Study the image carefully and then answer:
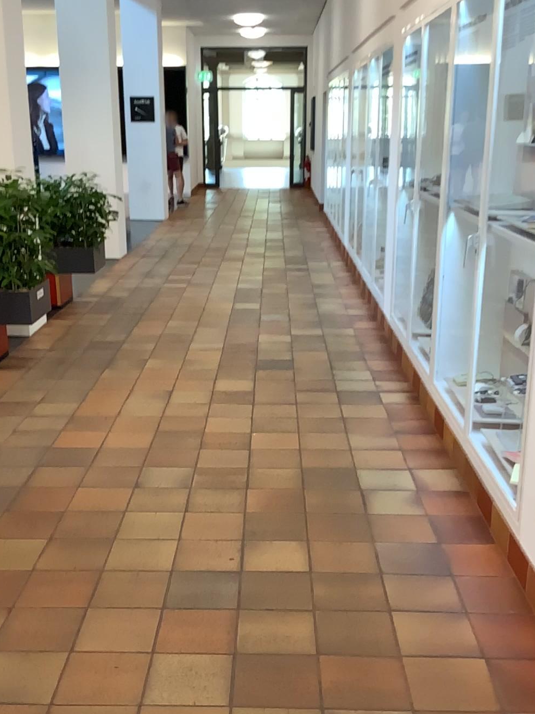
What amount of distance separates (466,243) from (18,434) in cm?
253

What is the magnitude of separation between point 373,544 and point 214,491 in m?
0.80

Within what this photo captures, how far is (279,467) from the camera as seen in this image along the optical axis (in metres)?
4.05

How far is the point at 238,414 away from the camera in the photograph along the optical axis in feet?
15.4

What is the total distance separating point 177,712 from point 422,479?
186 cm

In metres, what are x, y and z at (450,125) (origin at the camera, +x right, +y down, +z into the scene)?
(0.96, -1.22, 4.58)

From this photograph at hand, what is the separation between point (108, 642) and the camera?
268cm

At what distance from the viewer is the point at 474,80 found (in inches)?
172

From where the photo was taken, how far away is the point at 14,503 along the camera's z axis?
3642 mm

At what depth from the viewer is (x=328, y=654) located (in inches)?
104

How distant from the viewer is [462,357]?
469 cm

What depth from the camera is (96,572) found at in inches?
122

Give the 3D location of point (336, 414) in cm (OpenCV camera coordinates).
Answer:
(37, 31, 471)

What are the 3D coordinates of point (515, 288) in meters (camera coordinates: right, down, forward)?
(1.25, -0.35, 4.37)

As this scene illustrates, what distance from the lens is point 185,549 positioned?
130 inches
